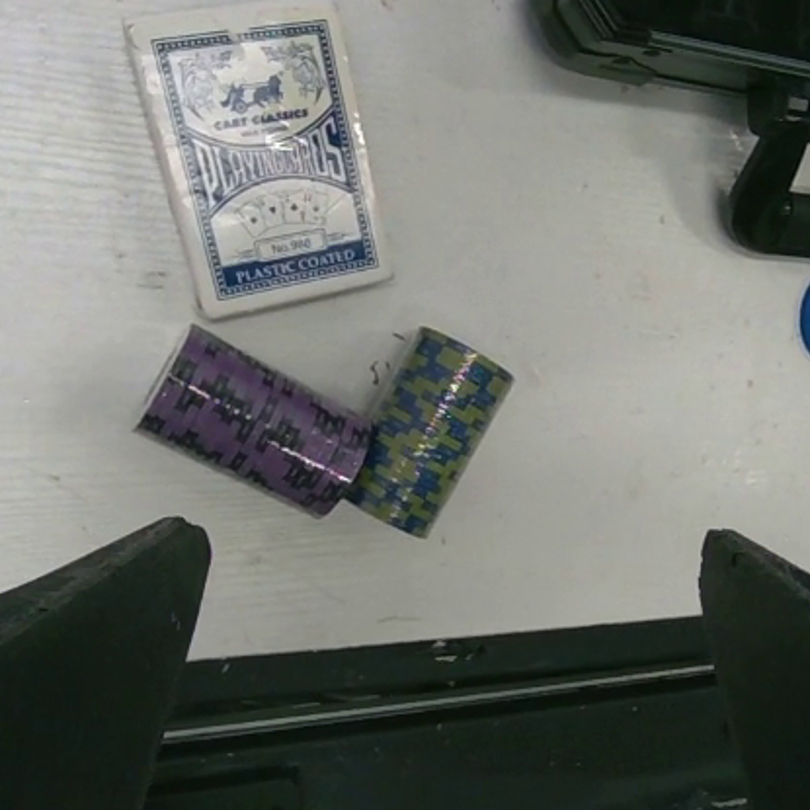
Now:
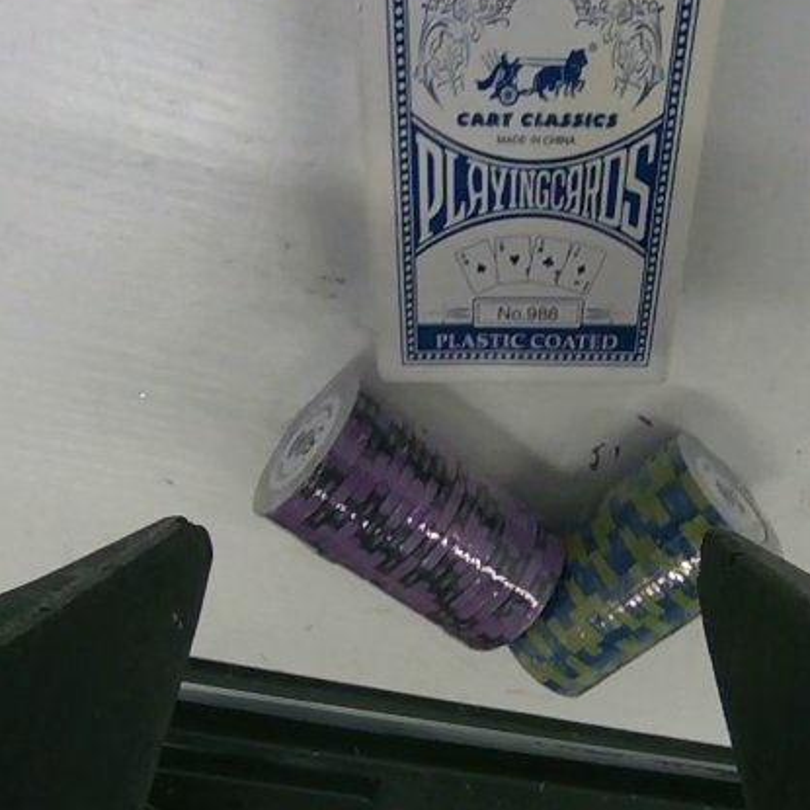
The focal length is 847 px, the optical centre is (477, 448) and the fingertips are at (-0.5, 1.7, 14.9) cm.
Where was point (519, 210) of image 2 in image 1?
[267, 176]
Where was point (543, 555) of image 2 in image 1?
[353, 417]
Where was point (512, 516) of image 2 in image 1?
[322, 390]
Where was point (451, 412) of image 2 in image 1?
[258, 333]
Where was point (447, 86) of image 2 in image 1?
[204, 108]
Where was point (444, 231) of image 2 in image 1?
[224, 198]
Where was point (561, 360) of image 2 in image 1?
[322, 274]
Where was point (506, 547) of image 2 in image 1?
[325, 410]
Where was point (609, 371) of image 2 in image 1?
[356, 276]
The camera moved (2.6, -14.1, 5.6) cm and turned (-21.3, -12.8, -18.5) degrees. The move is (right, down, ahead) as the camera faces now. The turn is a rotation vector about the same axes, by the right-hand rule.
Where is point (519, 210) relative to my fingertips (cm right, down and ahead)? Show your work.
Same point in image 1: (267, 176)
Lens distortion: small
Without the rotation = (267, 176) rotated by (21.3, 12.8, 18.5) degrees = (609, -261)
Shift in y = -261 − 210 = -471 px
Pixels from centre = -261 − 448 = -709 px
Depth = (focal length × move down − pixels from centre × move ahead) / shift = (847 × (-14.1) − (-709) × 5.6) / (-471) = (-11942.7 − (-3970.4)) / (-471) = -7972.3 / (-471) = 16.9 cm
Right of the camera = (x − centre x) × depth / focal length = (519 − 477) × 16.9 / 847 = 0.8 cm
Down from the camera = (y − centre y) × depth / focal length = (210 − 448) × 16.9 / 847 = -4.7 cm
Offset = (right, down, depth) − fingertips = (0.8, -4.7, 16.9) − (-0.5, 1.7, 14.9) = (1.3, -6.4, 2.0) cm
Between the fingers? no
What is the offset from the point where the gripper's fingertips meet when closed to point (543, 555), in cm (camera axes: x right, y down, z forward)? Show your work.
Same point in image 1: (353, 417)
Lens distortion: small
Without the rotation = (353, 417) rotated by (21.3, 12.8, 18.5) degrees = (612, 77)
Shift in y = 77 − 555 = -478 px
Pixels from centre = 77 − 448 = -371 px
Depth = (focal length × move down − pixels from centre × move ahead) / shift = (847 × (-14.1) − (-371) × 5.6) / (-478) = (-11942.7 − (-2077.6)) / (-478) = -9865.1 / (-478) = 20.6 cm
Right of the camera = (x − centre x) × depth / focal length = (543 − 477) × 20.6 / 847 = 1.6 cm
Down from the camera = (y − centre y) × depth / focal length = (555 − 448) × 20.6 / 847 = 2.6 cm
Offset = (right, down, depth) − fingertips = (1.6, 2.6, 20.6) − (-0.5, 1.7, 14.9) = (2.1, 0.9, 5.7) cm
Between the fingers? no
